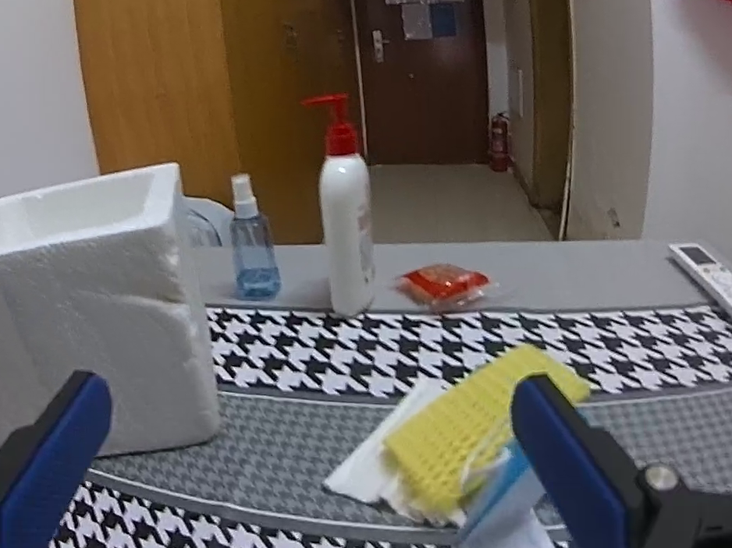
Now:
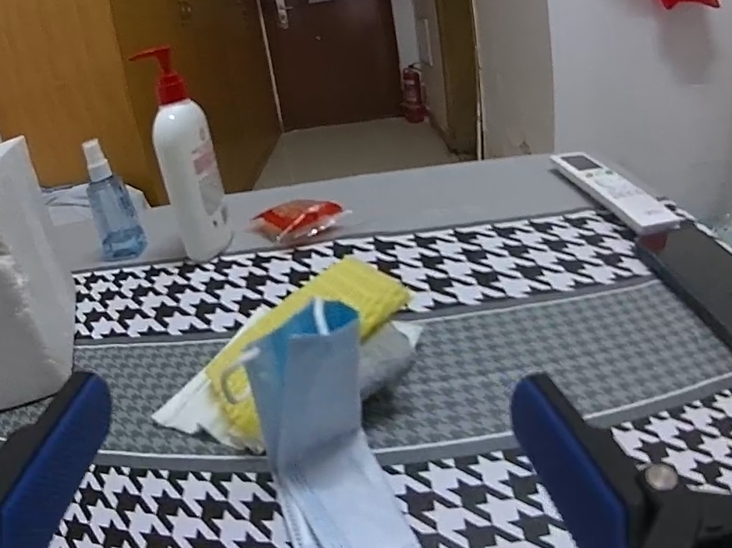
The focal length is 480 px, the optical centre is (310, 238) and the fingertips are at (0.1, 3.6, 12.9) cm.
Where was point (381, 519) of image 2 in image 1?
out of view
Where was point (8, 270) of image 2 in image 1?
[184, 320]
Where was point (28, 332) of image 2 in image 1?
[191, 382]
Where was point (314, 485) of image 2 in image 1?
out of view
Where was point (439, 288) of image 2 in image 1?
[584, 373]
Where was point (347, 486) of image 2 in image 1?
out of view
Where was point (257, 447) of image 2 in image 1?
[438, 520]
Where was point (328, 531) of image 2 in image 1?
out of view
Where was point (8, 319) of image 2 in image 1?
[173, 367]
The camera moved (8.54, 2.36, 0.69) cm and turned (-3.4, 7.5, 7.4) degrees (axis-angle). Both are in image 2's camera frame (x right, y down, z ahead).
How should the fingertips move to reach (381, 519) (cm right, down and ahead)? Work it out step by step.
Match in image 1: out of view, so can't triangulate
Estimated depth: about 17.6 cm
Right of the camera: about 3.0 cm
Down from the camera: about 11.9 cm
From the fingertips = (right, down, depth) - fingertips = (3.0, 11.9, 17.6) - (0.1, 3.6, 12.9) = (2.9, 8.3, 4.7) cm
Between the fingers? no
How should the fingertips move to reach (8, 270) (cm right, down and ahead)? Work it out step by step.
Match in image 1: (184, 320)
Lens distortion: too large to triangulate
Estimated depth: about 25.7 cm
Right of the camera: about -18.9 cm
Down from the camera: about 2.0 cm
From the fingertips = (right, down, depth) - fingertips = (-18.9, 2.0, 25.7) - (0.1, 3.6, 12.9) = (-19.0, -1.6, 12.8) cm
Between the fingers? no
